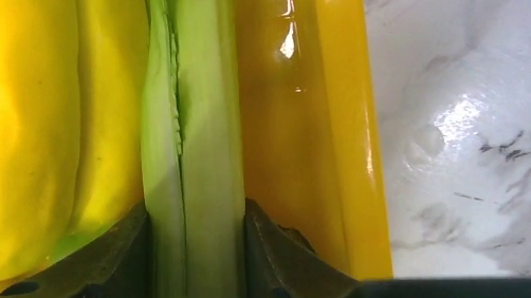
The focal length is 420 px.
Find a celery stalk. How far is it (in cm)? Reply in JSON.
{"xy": [198, 57], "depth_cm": 10.8}
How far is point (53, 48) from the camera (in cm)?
12.3
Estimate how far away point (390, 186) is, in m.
0.171
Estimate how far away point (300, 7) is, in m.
0.159
